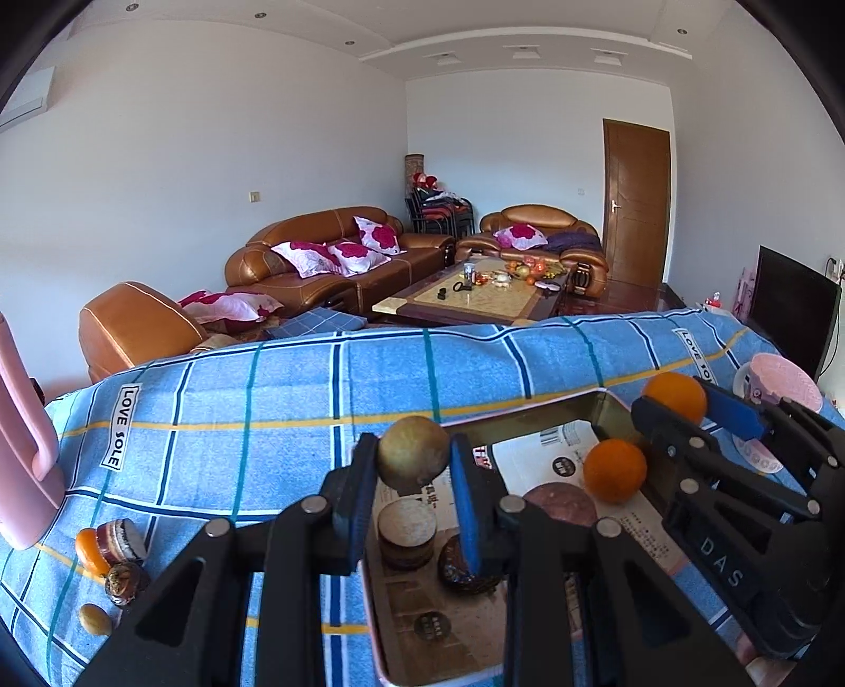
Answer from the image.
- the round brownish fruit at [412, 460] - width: 2.9 centimetres.
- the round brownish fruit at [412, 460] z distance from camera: 10.7 centimetres.
